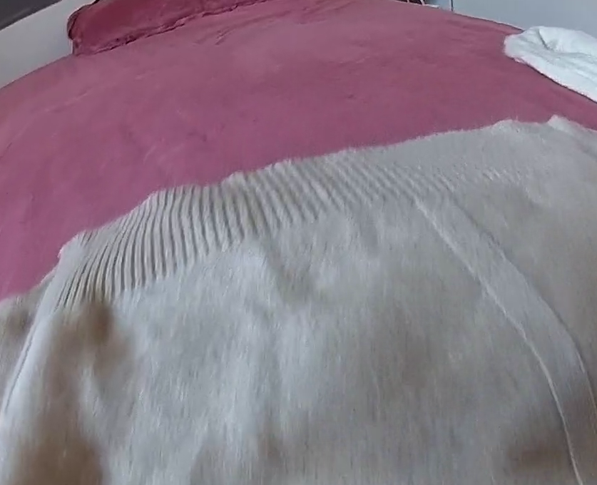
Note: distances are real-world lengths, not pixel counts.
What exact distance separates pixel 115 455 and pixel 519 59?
0.698 metres

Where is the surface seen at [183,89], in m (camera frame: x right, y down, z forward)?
(-0.156, -0.228, 0.599)

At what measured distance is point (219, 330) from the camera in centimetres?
19.3

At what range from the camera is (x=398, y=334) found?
174mm

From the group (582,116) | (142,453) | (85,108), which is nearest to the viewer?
(142,453)

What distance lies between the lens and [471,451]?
0.138 meters

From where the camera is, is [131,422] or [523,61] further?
[523,61]

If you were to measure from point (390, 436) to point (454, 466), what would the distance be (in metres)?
0.026

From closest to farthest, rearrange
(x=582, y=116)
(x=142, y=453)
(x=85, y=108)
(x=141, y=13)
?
(x=142, y=453), (x=582, y=116), (x=85, y=108), (x=141, y=13)

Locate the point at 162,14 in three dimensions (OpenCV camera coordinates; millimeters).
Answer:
(-396, -747, 1224)

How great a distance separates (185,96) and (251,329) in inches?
18.39

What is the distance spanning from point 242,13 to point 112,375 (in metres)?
1.191

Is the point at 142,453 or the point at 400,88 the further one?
the point at 400,88

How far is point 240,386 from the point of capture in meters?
0.172

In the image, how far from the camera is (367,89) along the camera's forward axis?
498 mm

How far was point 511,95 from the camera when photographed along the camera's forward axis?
0.476m

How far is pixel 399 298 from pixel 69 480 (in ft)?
0.526

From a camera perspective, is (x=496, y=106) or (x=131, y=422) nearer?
(x=131, y=422)

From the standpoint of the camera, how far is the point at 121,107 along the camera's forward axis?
59.7cm

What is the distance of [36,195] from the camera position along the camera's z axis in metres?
0.424

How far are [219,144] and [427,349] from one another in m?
0.316

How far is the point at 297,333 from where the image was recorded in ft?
0.598

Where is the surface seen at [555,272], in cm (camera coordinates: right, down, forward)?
(12.9, 0.7, 19.6)
